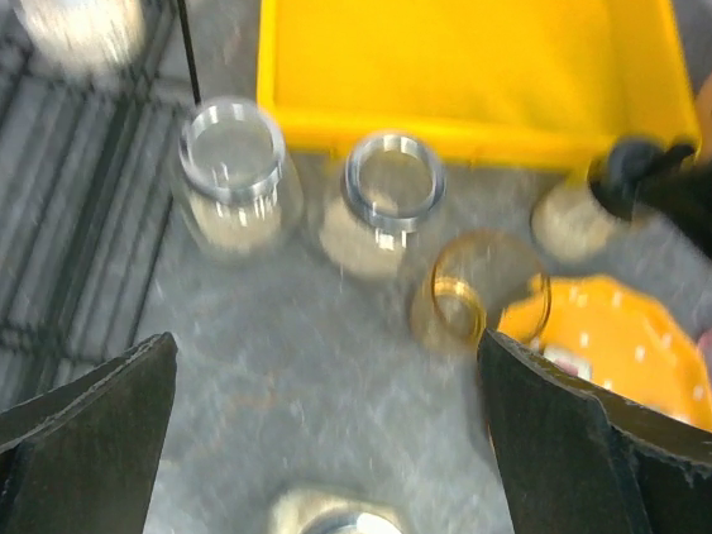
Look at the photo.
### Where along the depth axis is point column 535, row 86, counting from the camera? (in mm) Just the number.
531

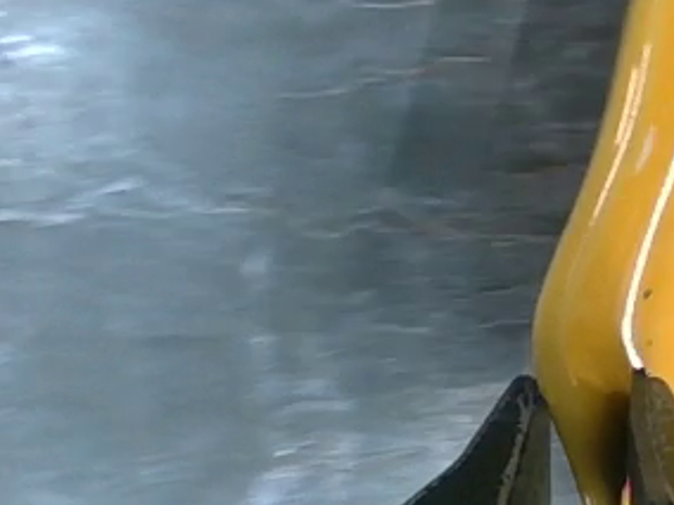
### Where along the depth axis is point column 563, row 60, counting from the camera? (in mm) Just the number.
139

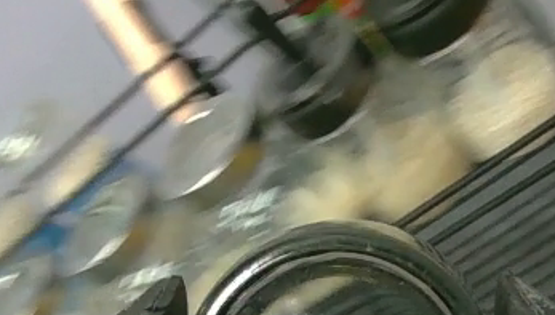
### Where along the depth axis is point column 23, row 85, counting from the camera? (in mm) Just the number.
757

